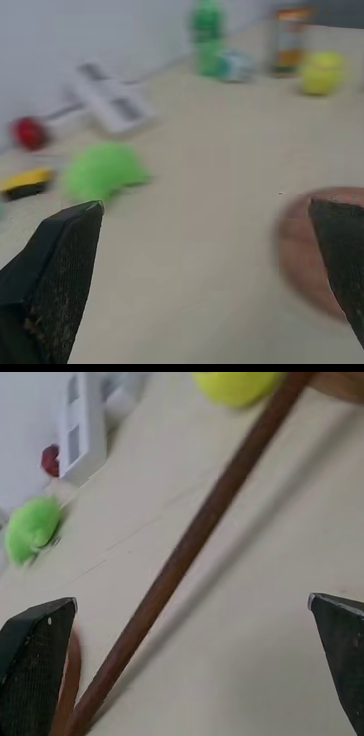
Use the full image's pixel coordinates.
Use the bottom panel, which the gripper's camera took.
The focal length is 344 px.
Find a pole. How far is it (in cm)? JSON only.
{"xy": [189, 547], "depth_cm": 16.4}
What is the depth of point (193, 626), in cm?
18.0
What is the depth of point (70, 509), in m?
0.490
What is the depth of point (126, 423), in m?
0.494
